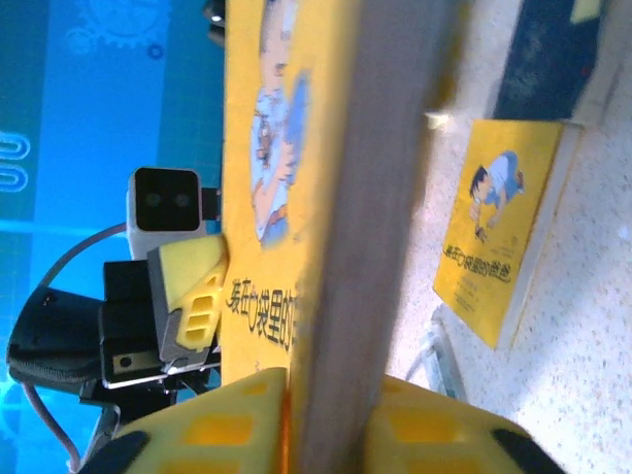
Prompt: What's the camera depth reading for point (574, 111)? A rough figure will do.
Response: ~31 cm

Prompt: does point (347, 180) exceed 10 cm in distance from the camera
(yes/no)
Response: no

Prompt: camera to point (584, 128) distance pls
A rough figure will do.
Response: ~33 cm

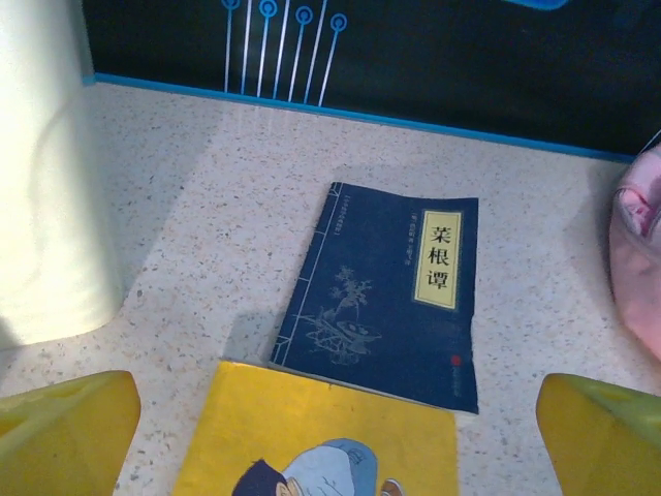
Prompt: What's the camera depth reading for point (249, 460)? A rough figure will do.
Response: ~21 cm

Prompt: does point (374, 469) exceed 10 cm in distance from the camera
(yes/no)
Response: yes

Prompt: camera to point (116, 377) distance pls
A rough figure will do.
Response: ~9 cm

